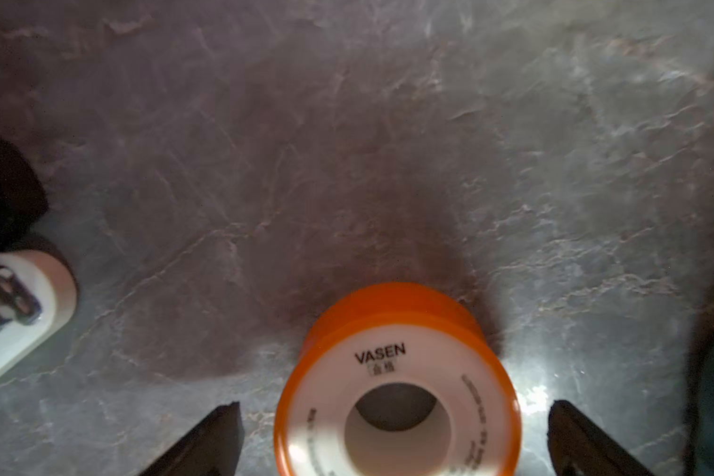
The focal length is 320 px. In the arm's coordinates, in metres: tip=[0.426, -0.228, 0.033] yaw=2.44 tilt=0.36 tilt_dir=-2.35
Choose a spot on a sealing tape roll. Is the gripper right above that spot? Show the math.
Sealing tape roll: at (431, 473)
Spot straight below the gripper: (391, 382)
Gap right in the picture ≈ 0.012 m
Gap up in the picture ≈ -0.016 m
Picture right, in the arm's axes = (cos(yaw), sin(yaw)) = (cos(2.44), sin(2.44)) = (-0.764, 0.645)
Picture up, in the arm's axes = (-sin(yaw), cos(yaw)) = (-0.645, -0.764)
Move = gap right · picture right + gap up · picture up = 0.012 · (-0.764, 0.645) + (-0.016) · (-0.645, -0.764) = (0.001, 0.020) m
New position = tip + move = (0.426, -0.228) + (0.001, 0.020) = (0.427, -0.208) m
Length of the move = √(0.001² + 0.020²) = 0.02002 m
Lined up (within 0.02 m)? 0.02002 ≥ 0.02, so no
